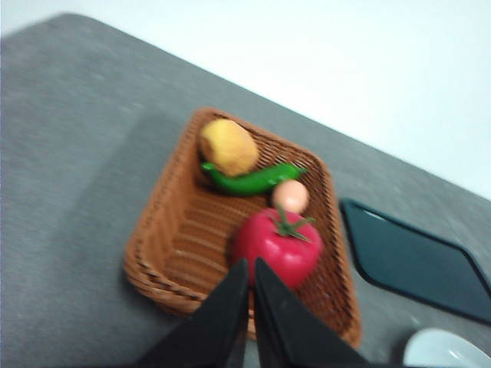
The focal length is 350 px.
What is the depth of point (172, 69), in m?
0.650
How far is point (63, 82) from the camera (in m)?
0.462
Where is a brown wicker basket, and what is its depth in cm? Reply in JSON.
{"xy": [165, 245], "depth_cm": 31.5}
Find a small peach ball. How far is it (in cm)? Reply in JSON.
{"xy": [291, 196], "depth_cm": 41.6}
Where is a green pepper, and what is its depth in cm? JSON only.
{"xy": [252, 179], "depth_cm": 42.5}
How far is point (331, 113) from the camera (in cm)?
77.3
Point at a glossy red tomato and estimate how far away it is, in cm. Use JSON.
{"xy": [276, 244], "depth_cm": 29.6}
